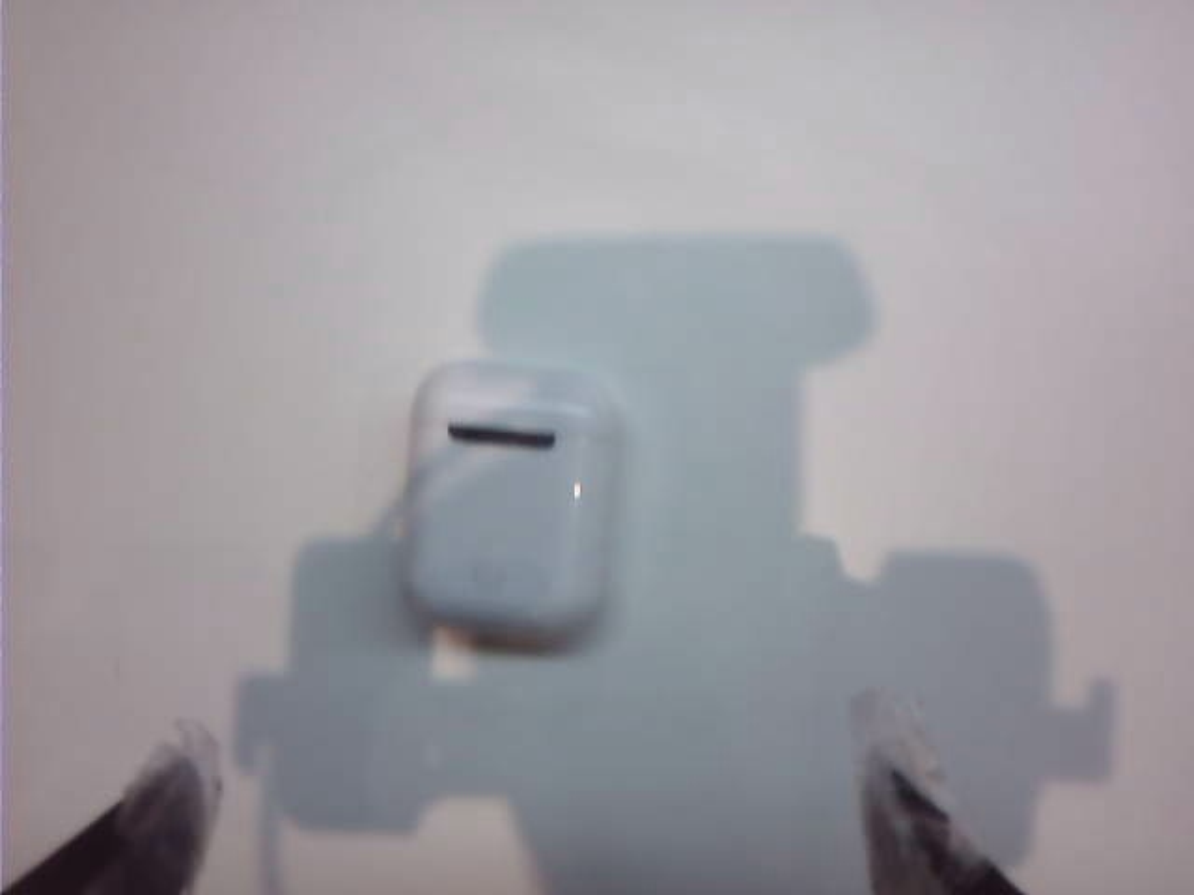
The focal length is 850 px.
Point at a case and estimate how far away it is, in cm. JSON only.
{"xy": [510, 502], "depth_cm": 17.2}
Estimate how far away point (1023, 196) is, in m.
0.188
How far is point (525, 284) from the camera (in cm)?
19.6
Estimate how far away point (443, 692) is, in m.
0.192
